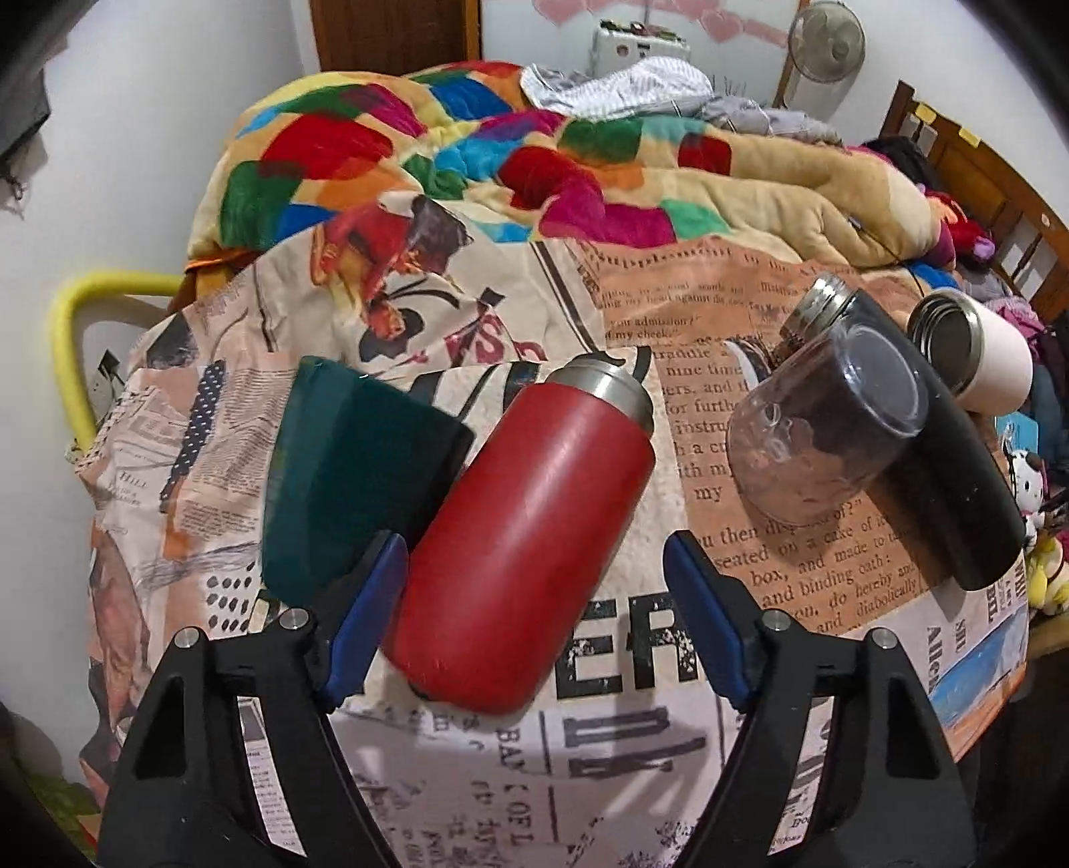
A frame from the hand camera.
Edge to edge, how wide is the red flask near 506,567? 5.6 centimetres
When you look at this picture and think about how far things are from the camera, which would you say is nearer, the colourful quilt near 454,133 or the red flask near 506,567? The red flask
